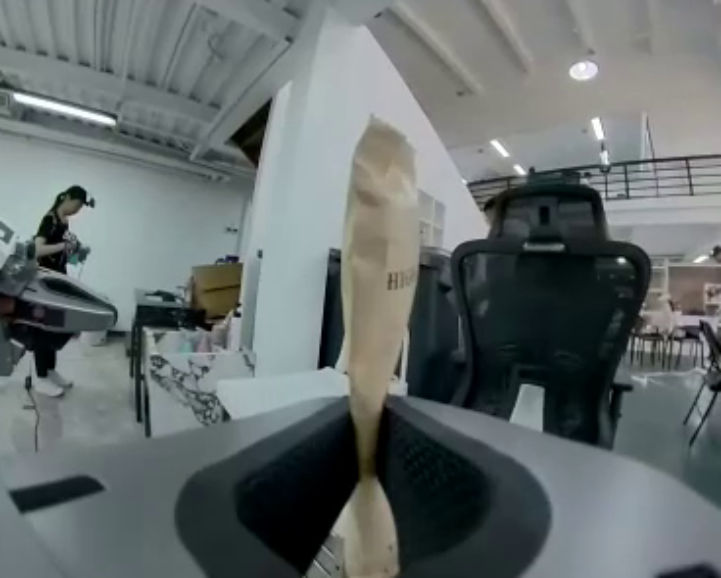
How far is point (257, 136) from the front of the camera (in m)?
2.997

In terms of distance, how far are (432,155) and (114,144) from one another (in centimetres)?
429.8

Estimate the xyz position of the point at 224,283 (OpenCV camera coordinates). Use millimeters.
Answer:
(-1144, -32, 2372)

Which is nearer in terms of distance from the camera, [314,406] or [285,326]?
[314,406]

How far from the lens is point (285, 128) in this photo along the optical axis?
1.311 meters

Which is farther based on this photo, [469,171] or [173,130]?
[469,171]

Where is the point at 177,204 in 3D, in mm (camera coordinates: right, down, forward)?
(-2768, -1204, 3920)

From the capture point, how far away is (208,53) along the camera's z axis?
1863 mm

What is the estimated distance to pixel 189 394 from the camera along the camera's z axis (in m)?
1.149

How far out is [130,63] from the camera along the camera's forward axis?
182.3cm

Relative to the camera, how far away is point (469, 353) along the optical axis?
85.9cm

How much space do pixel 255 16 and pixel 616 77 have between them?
6.292m

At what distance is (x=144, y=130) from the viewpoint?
3.108 m

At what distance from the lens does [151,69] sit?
1974 mm

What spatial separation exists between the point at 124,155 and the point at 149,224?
1036mm

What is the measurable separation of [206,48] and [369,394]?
9.537 ft

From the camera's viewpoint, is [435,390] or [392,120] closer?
[435,390]

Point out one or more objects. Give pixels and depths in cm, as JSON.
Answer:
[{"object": "tan toiletry packet", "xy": [377, 265], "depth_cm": 9.3}]
